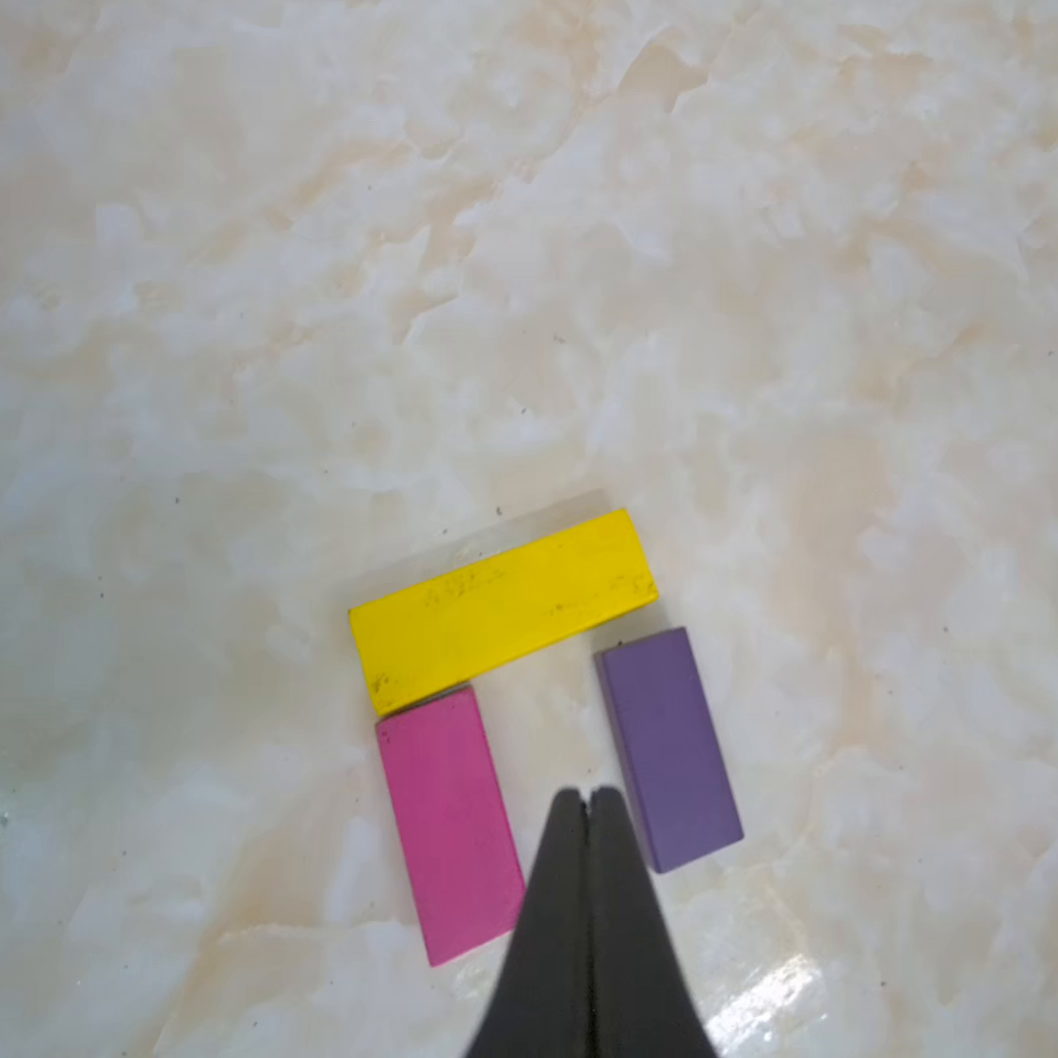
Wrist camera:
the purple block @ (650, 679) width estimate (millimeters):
30
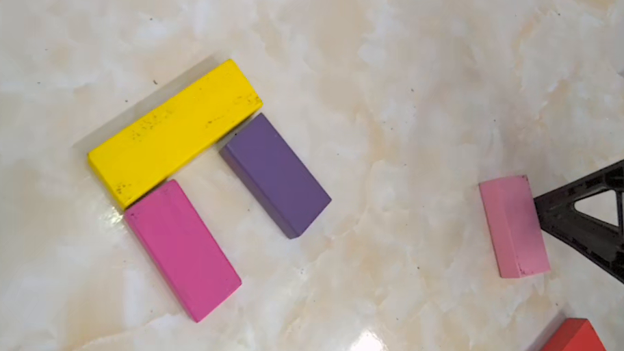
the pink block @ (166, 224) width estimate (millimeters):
29
